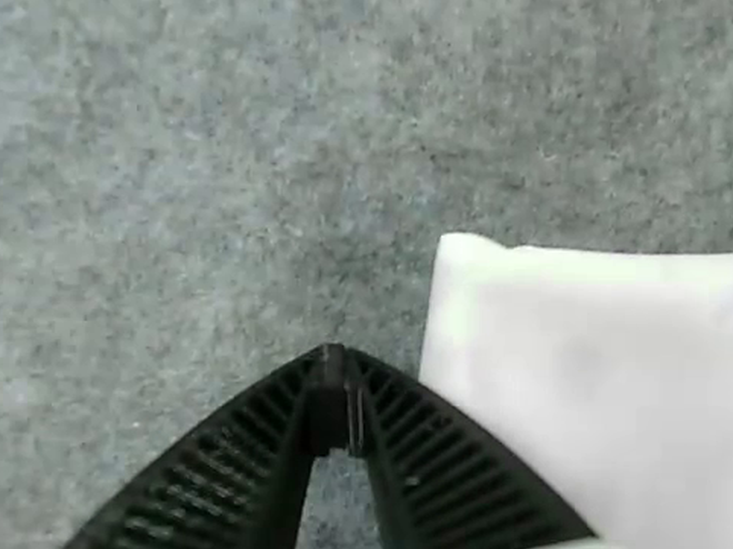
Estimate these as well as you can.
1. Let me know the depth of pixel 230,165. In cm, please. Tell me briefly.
From the lens, pixel 230,165 is about 14.8 centimeters away.
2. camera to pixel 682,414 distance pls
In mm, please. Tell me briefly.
The camera is separated from pixel 682,414 by 138 millimeters.
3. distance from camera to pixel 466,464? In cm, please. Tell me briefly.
Measured from the camera, pixel 466,464 is 9.8 centimeters away.
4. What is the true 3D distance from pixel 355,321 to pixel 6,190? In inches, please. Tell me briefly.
In the real scene, pixel 355,321 and pixel 6,190 are separated by 3.0 inches, point to point.
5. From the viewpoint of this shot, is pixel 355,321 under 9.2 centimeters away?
no
